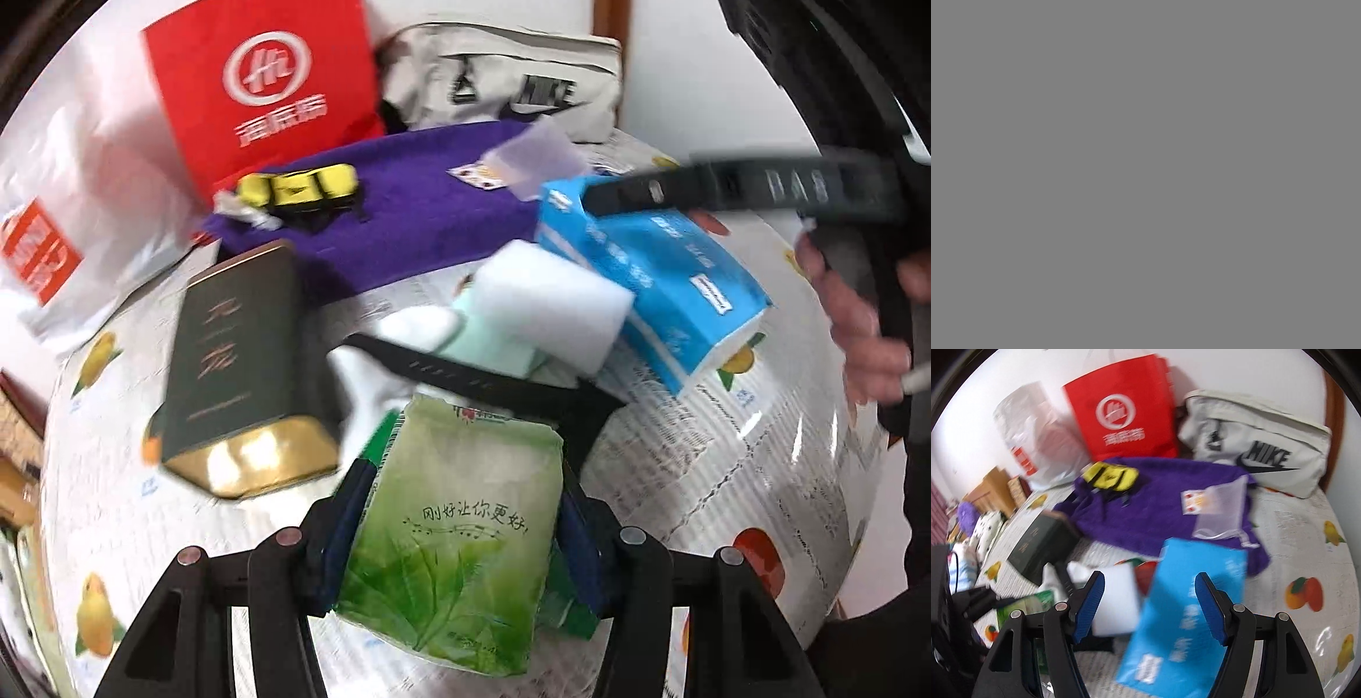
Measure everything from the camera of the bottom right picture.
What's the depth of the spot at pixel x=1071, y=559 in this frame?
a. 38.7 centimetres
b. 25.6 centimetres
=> b
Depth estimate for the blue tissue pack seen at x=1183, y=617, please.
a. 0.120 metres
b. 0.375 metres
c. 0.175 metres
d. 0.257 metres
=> a
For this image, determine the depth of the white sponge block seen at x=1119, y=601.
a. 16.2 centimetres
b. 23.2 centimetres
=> a
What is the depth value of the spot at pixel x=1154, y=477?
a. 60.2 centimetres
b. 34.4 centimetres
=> b
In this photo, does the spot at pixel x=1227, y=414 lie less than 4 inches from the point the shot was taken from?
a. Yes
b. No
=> b
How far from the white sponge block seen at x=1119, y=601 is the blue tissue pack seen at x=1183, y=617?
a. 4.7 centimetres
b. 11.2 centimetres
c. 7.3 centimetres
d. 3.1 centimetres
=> c
